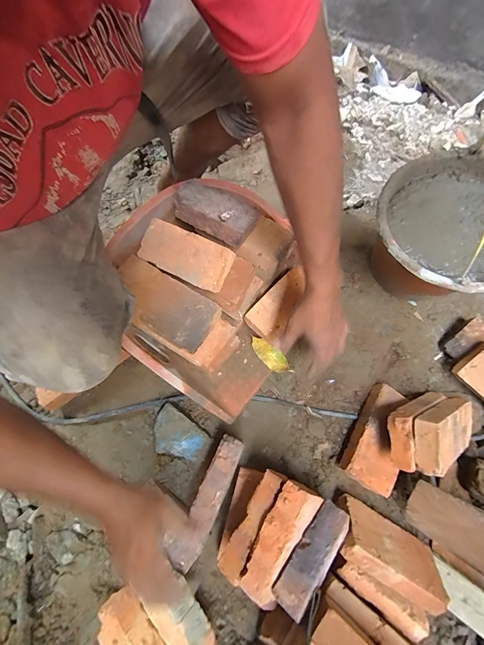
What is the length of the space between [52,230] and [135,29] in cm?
21.6

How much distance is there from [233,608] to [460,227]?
2.663 ft

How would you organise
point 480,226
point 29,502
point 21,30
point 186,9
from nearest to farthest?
1. point 21,30
2. point 186,9
3. point 480,226
4. point 29,502

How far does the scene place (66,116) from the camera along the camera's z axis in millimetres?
274

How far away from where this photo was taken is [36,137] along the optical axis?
26.1 cm

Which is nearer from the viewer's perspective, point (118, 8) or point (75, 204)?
point (118, 8)

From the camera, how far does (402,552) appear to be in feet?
1.648

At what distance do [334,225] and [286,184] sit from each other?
0.079 metres

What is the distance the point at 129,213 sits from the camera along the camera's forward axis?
2.689 feet

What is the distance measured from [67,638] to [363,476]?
1.984 feet

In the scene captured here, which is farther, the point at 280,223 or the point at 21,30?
the point at 280,223

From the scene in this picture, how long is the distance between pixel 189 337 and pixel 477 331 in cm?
62.0

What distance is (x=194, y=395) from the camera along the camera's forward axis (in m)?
0.559

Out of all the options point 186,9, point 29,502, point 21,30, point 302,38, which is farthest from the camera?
point 29,502

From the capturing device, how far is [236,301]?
1.757 feet

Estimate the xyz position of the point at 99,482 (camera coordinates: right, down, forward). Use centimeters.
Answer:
(-17.5, 19.7, 35.6)

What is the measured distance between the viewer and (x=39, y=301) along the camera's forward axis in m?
0.287

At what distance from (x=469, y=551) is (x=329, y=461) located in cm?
23.8

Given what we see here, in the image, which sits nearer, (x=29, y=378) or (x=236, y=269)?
(x=29, y=378)

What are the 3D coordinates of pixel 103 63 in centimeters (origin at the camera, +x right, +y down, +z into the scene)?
(-12.2, -22.8, 25.4)

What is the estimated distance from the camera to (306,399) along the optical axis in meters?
0.637

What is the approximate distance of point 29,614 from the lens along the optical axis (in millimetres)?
503

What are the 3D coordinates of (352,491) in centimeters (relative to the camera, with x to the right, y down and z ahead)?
(22.4, 34.3, 58.5)
